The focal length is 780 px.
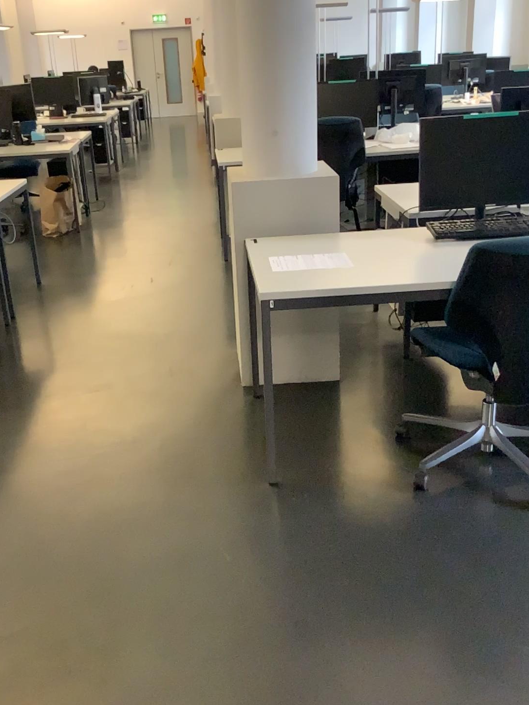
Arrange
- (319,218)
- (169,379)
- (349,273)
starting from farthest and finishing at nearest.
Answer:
(169,379) > (319,218) > (349,273)

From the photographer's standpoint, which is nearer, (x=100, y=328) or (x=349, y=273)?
(x=349, y=273)

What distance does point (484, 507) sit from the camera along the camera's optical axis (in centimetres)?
265

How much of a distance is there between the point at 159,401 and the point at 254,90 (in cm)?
143

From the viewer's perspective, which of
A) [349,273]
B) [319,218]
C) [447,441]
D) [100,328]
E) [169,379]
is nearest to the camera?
[349,273]

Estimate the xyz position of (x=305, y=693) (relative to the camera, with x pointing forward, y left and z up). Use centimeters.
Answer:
(192, -10, -83)

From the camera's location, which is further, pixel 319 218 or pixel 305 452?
pixel 319 218

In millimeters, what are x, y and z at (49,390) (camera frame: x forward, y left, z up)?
(3693, 1029, -182)

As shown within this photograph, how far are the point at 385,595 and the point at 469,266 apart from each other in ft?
3.50

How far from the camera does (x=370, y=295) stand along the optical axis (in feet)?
8.45

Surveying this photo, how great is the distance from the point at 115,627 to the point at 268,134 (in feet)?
7.03

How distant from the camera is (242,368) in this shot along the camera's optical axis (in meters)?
3.68

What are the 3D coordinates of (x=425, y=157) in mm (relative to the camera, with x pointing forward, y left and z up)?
(3153, -649, 790)

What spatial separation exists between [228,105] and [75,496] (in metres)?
1.78

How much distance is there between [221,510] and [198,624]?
57 cm

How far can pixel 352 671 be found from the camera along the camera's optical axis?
6.49 feet

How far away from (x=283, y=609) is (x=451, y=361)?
1.07m

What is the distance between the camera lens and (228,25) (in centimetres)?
325

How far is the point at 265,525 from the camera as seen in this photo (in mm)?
2596

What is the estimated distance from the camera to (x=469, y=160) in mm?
3094

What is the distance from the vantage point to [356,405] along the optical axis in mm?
3434

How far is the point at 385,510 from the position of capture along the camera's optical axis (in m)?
2.66
